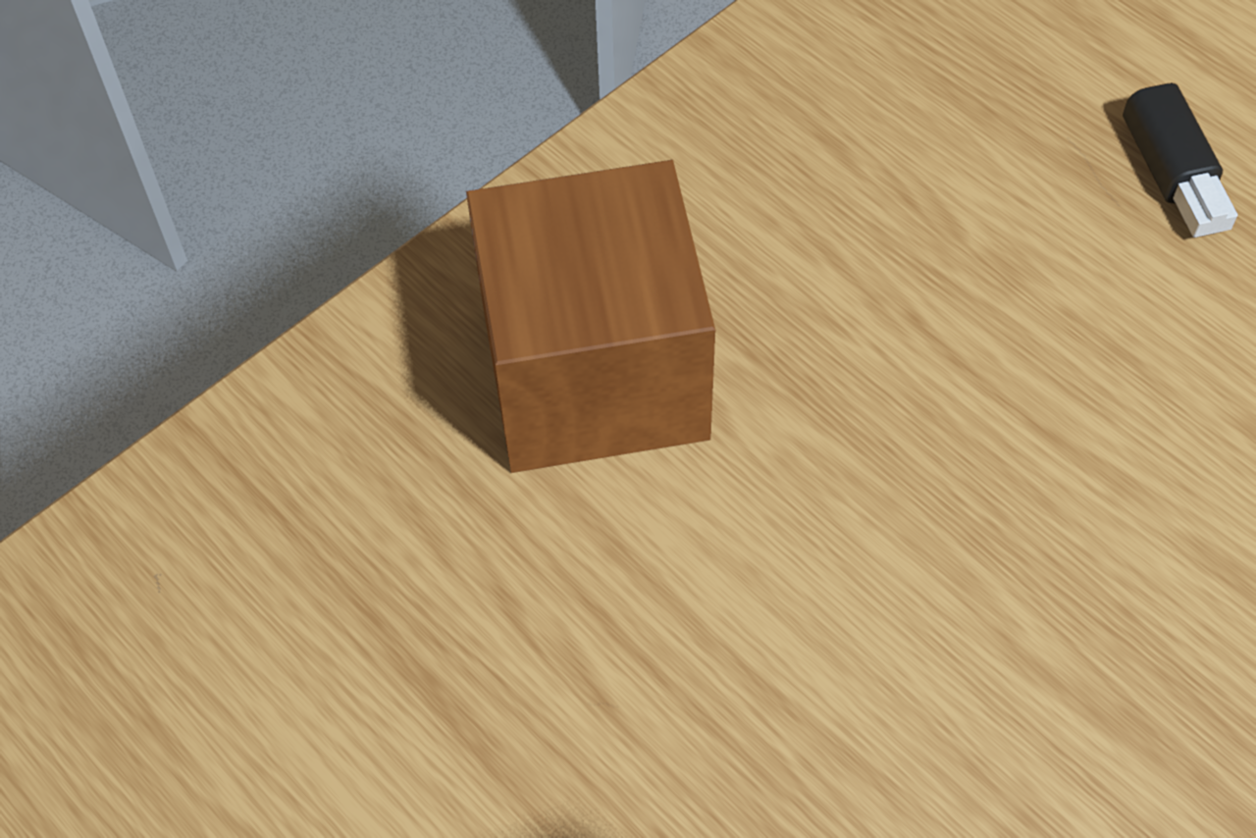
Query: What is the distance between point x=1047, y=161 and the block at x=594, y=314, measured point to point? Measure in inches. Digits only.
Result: 6.7
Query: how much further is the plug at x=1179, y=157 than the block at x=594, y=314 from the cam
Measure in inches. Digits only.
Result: 2.9
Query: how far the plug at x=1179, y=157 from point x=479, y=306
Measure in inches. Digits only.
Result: 8.1
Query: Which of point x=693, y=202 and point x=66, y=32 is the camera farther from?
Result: point x=66, y=32
